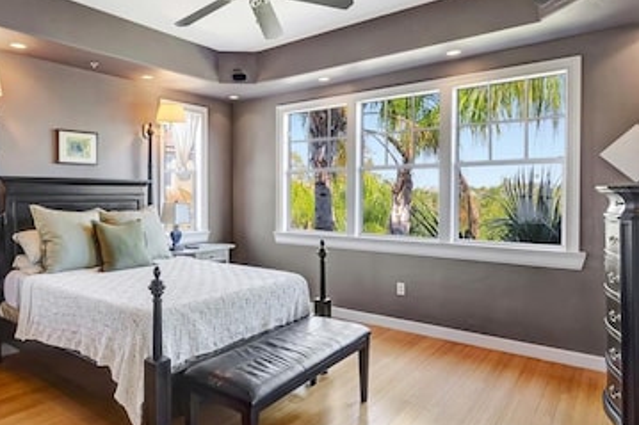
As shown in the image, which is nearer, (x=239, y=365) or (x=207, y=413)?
(x=239, y=365)

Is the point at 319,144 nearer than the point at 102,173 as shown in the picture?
No

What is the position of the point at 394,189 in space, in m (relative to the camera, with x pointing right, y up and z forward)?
(0.73, 0.25, 5.05)

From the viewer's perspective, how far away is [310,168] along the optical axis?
556cm

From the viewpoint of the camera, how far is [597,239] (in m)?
4.04

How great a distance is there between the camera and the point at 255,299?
10.0 ft

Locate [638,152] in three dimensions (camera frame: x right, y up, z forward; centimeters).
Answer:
(227, 45, 383)

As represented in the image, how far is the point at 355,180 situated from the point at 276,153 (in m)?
1.08

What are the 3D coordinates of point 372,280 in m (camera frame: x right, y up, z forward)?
(0.51, -0.70, 5.08)

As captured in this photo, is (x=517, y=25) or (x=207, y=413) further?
(x=517, y=25)

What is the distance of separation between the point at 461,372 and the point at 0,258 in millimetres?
3806

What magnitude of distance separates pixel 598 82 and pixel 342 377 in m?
3.01

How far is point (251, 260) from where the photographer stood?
596 centimetres

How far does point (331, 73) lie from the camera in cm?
486

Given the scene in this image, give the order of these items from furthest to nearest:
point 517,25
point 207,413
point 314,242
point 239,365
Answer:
point 314,242 > point 517,25 > point 207,413 > point 239,365

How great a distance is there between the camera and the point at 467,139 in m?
4.60

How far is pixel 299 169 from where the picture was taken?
5.64 meters

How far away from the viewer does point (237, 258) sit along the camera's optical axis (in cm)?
608

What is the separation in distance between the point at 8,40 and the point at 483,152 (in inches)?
164

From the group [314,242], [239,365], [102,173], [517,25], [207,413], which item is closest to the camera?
[239,365]

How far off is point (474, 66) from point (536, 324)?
2.30m

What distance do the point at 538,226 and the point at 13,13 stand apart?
4.58 meters

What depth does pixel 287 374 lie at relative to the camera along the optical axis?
8.13 ft
